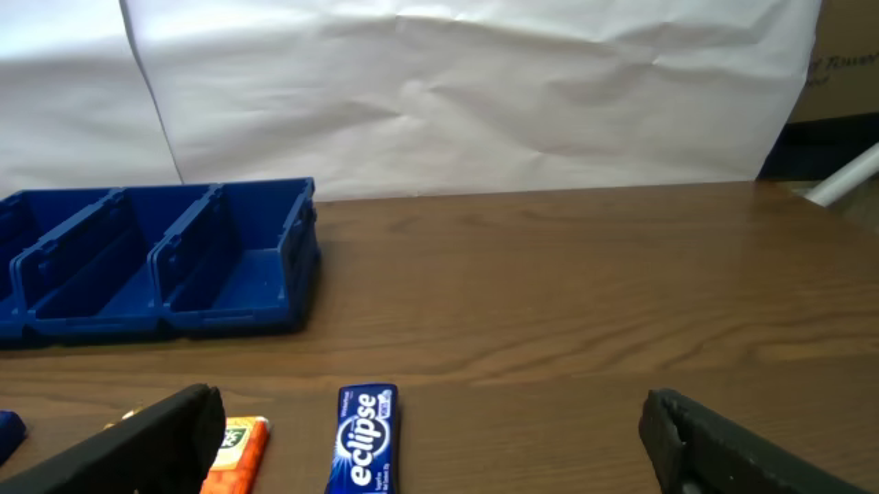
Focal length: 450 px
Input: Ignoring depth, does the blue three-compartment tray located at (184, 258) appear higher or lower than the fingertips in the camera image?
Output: higher
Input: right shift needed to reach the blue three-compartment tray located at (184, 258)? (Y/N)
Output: N
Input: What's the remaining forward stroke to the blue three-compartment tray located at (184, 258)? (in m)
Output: 0.248
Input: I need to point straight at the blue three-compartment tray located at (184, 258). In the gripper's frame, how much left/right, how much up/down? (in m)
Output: left: 0.215 and down: 0.108
